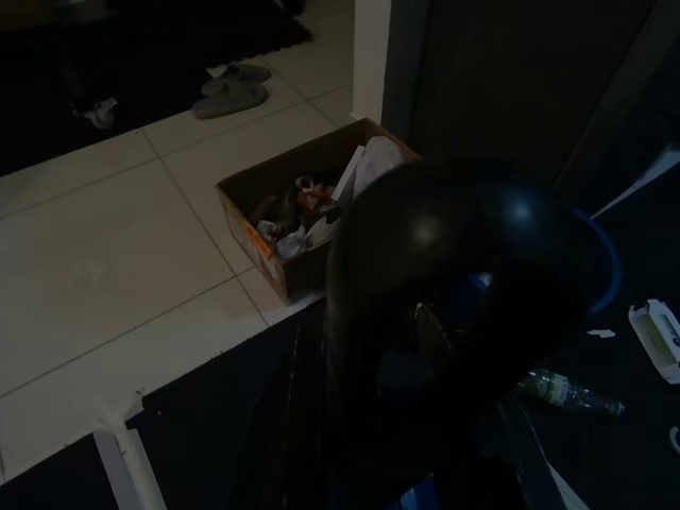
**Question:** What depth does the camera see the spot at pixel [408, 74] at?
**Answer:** 109.2 cm.

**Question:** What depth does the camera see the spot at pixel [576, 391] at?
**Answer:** 79.4 cm.

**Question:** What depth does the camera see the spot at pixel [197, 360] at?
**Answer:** 87.3 cm.

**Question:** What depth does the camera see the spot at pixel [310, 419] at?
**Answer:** 6.5 cm.

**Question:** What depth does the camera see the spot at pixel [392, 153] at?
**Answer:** 104.4 cm.

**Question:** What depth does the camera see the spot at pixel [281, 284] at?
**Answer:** 89.8 cm.

